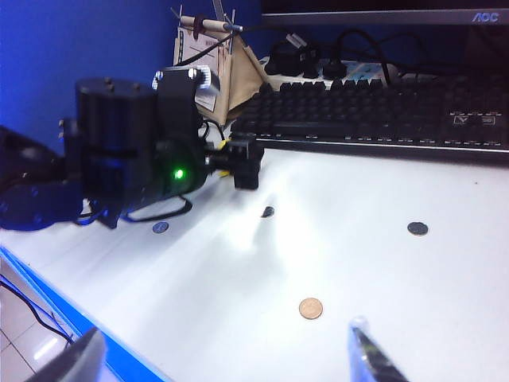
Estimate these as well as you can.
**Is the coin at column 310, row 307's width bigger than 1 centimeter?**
yes

